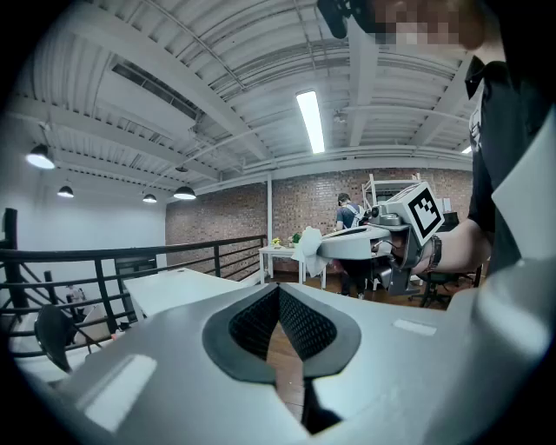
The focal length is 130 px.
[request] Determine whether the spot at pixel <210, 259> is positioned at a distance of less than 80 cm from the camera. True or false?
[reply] false
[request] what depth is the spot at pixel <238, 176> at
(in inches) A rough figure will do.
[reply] about 151 in
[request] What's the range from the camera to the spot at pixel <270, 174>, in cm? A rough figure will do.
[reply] about 324 cm
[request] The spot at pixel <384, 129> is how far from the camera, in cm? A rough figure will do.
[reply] about 189 cm
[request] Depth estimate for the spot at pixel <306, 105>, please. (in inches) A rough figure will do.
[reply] about 44 in
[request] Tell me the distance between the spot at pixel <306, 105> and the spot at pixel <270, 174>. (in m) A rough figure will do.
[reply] about 2.17 m
